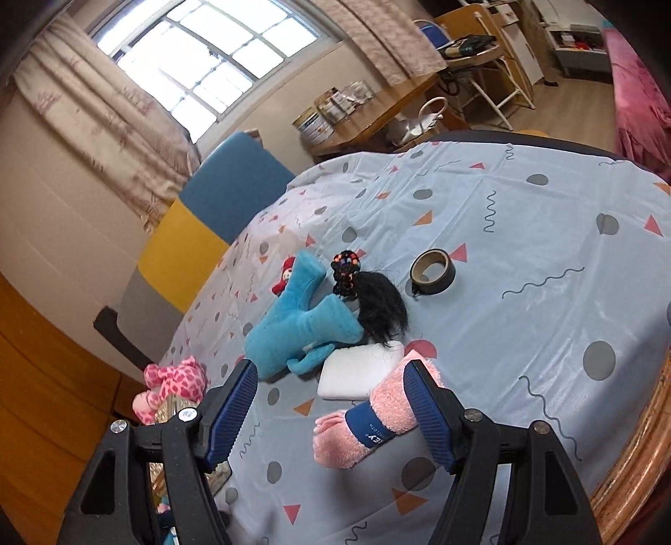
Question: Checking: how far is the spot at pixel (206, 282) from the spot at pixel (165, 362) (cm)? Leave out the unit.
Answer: 38.6

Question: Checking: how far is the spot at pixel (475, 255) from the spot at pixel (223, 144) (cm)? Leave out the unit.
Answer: 102.1

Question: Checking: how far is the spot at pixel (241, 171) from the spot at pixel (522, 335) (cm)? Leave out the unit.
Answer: 100.8

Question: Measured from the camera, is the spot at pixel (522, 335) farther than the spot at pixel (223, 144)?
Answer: No

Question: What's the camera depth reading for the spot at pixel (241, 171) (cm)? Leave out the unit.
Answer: 88.0

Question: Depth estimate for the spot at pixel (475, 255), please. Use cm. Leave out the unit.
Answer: 24.0

